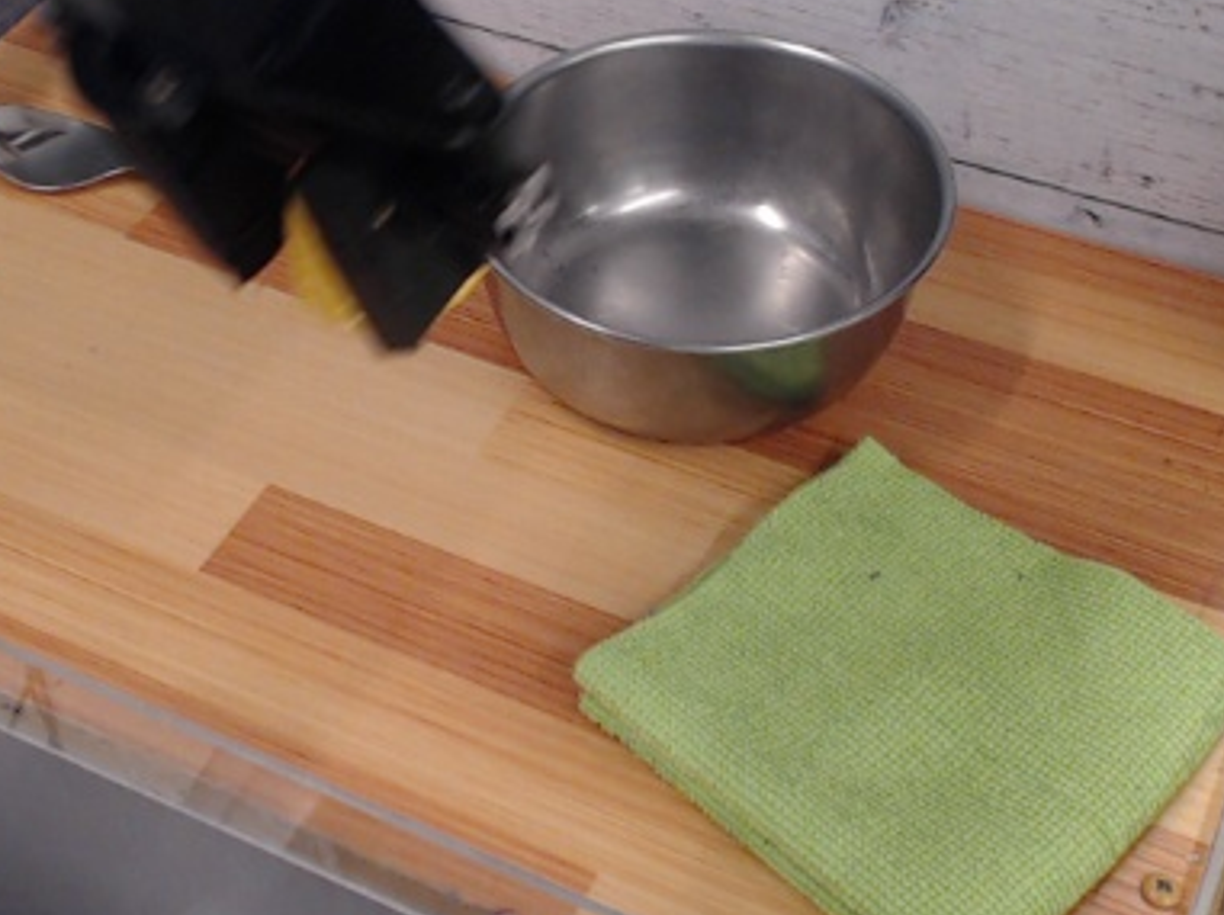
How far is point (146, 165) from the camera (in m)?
0.337
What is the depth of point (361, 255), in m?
0.308
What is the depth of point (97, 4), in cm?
30.7
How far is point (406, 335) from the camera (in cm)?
33.0
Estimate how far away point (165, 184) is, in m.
0.339
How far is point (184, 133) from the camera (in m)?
0.333
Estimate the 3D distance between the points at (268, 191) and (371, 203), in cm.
6.7
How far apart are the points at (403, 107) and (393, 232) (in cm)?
2.8
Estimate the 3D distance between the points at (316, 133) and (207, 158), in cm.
4.0
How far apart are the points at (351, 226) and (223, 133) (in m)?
0.051
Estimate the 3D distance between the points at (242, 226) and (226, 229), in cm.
0.4
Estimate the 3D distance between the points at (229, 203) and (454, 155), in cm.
6.7
